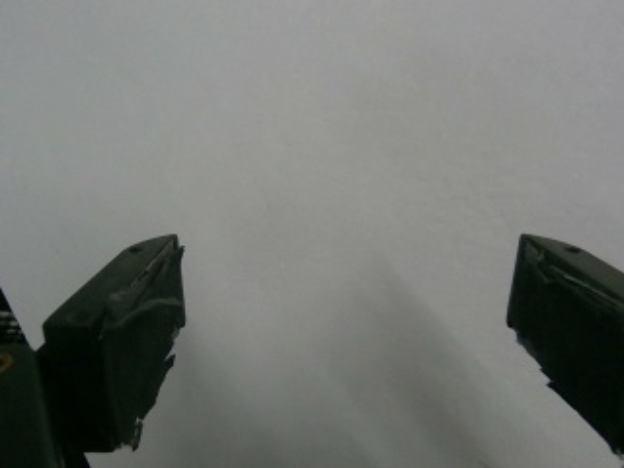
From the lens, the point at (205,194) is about 16.3 cm away.
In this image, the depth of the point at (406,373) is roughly 13.7 cm.
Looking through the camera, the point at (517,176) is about 15.7 cm away.
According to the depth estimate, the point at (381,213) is 15.6 cm from the camera.
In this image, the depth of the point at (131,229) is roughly 16.1 cm.
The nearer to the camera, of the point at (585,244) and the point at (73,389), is the point at (73,389).
